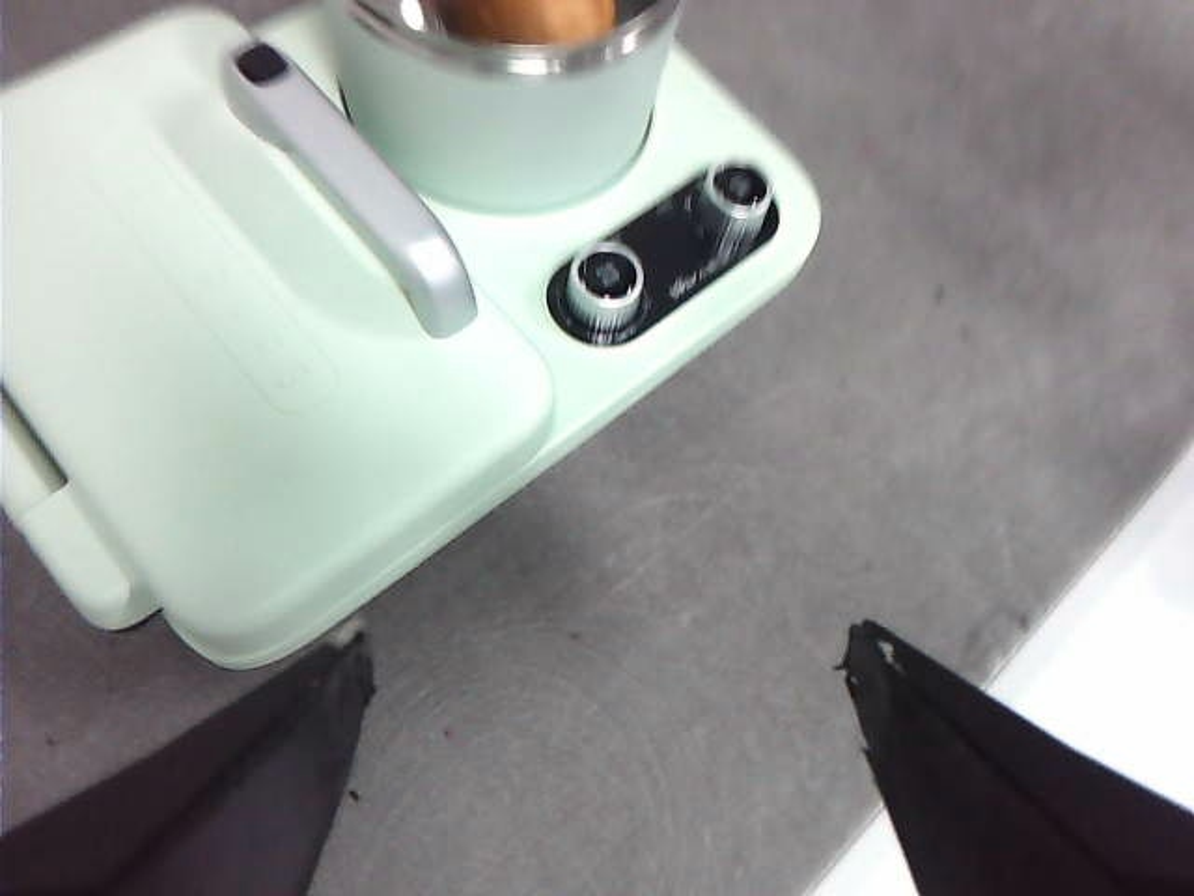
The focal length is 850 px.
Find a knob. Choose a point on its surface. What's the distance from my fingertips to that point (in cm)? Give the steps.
Where the fingertips would meet: at (617, 652), depth: about 12.3 cm
Knob: at (607, 275), depth: about 37.1 cm
Forward = object depth - fingertip depth = 37.1 - 12.3 = 24.8 cm
Right of the fingertips: about -0.3 cm
Down from the fingertips: about -10.6 cm
Total distance = sqrt(forward^2 + right^2 + down^2) = sqrt(24.8^2 + (-0.3)^2 + (-10.6)^2) = 27.0 cm
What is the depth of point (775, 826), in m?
0.365
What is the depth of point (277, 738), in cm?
9.4
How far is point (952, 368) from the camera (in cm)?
47.0
